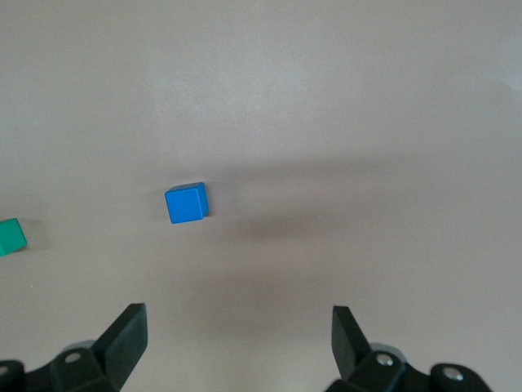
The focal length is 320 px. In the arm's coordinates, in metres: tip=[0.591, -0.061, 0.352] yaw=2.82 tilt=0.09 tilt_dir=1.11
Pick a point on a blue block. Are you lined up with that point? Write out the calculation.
Blue block: at (188, 204)
Spot straight below the gripper: (256, 190)
Gap right in the picture ~ -0.101 m
Gap up in the picture ~ -0.011 m
Picture right, in the arm's axes = (cos(yaw), sin(yaw)) = (cos(2.82), sin(2.82)) = (-0.949, 0.316)
Picture up, in the arm's axes = (-sin(yaw), cos(yaw)) = (-0.316, -0.949)
Move = gap right * picture right + gap up * picture up = -0.101 * (-0.949, 0.316) + (-0.011) * (-0.316, -0.949) = (0.099, -0.021) m
Target = tip + move = (0.591, -0.061) + (0.099, -0.021) = (0.690, -0.082) m
Length of the move = sqrt(0.099**2 + (-0.021)**2) = 0.101 m
Lined up (within 0.02 m)? 0.101 >= 0.02, so no
